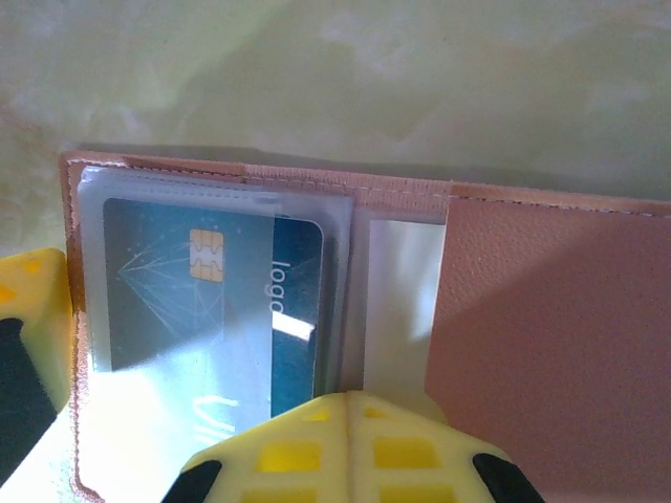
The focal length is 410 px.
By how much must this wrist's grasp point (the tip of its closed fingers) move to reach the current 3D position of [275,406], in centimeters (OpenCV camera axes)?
(-1.6, -0.1, 0.2)

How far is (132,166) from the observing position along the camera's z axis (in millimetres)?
103

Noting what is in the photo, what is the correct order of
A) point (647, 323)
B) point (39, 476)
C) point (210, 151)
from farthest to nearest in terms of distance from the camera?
point (39, 476) → point (210, 151) → point (647, 323)

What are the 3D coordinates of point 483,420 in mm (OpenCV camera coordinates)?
(30, 35, 84)

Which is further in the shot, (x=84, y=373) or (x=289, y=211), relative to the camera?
(x=84, y=373)

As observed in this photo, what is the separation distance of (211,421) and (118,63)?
9.2cm

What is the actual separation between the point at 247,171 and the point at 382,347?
5.0 centimetres

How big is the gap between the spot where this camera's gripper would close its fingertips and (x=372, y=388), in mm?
9

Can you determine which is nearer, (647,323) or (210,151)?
(647,323)

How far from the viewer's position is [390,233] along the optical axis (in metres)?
0.083

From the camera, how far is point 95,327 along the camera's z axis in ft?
0.354

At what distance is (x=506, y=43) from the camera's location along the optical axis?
0.073 meters

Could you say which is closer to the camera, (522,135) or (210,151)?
(522,135)

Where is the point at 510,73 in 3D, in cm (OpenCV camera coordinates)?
(3.1, -3.3, 7.4)

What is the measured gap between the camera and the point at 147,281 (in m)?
0.099

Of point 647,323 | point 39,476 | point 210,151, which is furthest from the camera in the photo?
point 39,476

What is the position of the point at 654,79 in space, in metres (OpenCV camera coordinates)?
(0.053, -0.029, 0.067)

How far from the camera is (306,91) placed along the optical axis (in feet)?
0.284

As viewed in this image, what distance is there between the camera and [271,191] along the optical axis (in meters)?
0.086

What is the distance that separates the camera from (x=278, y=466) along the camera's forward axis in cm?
7.2

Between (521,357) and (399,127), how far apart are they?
52mm

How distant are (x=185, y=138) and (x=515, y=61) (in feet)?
0.242

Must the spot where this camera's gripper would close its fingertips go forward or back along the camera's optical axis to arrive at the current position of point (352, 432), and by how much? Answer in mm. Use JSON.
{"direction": "back", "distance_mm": 22}

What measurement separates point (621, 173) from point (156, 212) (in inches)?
3.74

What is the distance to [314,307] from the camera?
0.088 m

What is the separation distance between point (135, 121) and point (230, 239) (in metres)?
0.042

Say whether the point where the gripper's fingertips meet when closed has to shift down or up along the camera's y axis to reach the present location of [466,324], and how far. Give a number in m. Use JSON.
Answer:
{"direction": "up", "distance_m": 0.022}
